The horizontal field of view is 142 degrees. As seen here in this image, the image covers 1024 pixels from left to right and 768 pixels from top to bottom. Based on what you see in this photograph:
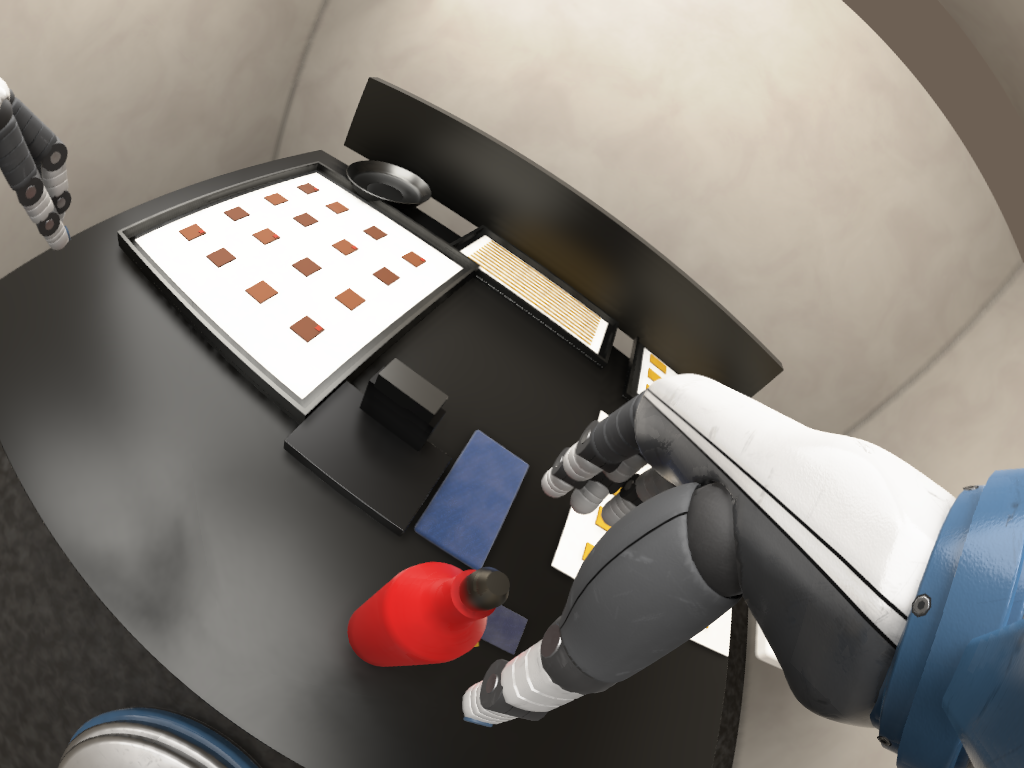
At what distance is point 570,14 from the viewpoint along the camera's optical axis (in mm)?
1288

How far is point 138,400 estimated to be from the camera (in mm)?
446

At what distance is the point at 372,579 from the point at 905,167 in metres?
2.419

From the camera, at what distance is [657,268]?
1161 mm

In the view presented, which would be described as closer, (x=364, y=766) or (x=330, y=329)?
(x=364, y=766)

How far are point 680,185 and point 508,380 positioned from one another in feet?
4.483

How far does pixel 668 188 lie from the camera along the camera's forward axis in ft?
5.337

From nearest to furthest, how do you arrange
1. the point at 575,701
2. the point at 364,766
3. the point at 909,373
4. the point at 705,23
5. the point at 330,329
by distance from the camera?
the point at 364,766
the point at 575,701
the point at 330,329
the point at 705,23
the point at 909,373

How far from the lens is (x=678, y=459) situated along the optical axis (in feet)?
0.389

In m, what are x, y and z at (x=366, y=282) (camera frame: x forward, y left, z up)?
(0.835, 0.315, 0.220)

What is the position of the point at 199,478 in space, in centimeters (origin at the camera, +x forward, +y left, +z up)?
(44.7, 43.5, -13.1)

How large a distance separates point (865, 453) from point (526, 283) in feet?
3.764

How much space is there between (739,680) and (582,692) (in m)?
2.238

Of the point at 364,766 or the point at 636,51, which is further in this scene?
the point at 636,51

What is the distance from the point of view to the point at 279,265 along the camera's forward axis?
0.736 metres

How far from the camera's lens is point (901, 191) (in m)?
1.138

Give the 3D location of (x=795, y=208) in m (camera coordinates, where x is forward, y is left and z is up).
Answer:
(1.436, -1.282, 0.794)

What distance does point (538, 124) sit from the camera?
1.653m

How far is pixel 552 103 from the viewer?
1573mm

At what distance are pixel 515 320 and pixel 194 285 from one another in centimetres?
75.5

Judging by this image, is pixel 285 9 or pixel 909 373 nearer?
pixel 285 9

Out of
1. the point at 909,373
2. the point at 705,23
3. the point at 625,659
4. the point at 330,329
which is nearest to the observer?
the point at 625,659

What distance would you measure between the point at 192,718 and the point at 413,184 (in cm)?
169.9
